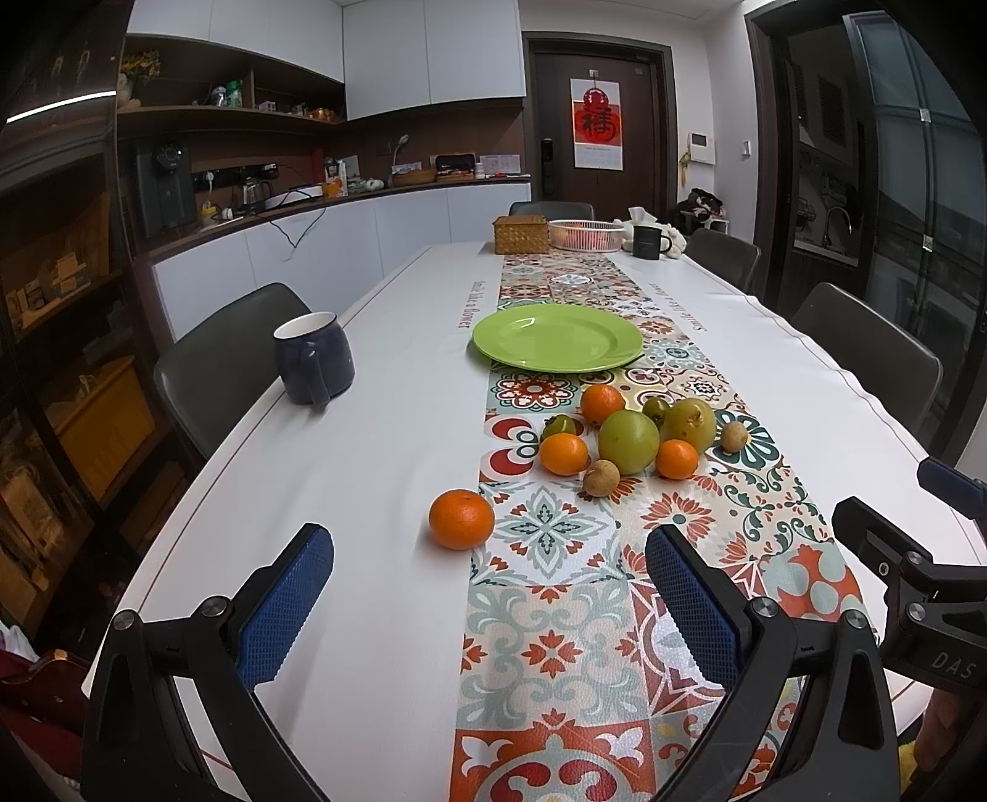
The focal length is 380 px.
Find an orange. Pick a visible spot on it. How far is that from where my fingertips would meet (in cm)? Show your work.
Where the fingertips would meet: pixel (488, 518), depth: about 13.1 cm
Orange: pixel (461, 516), depth: about 22.3 cm
Ahead = object depth - fingertip depth = 22.3 - 13.1 = 9.2 cm
Right of the fingertips: about -1.7 cm
Down from the fingertips: about 2.4 cm
Straight-line distance = sqrt(ahead^2 + right^2 + down^2) = sqrt(9.2^2 + (-1.7)^2 + 2.4^2) = 9.7 cm
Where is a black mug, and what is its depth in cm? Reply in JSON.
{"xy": [649, 237], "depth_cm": 92.7}
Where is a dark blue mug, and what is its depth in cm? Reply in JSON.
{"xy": [313, 358], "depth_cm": 35.1}
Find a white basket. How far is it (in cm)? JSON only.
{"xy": [570, 235], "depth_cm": 100.7}
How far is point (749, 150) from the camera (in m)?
1.308
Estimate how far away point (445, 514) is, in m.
0.223
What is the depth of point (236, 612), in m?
0.061
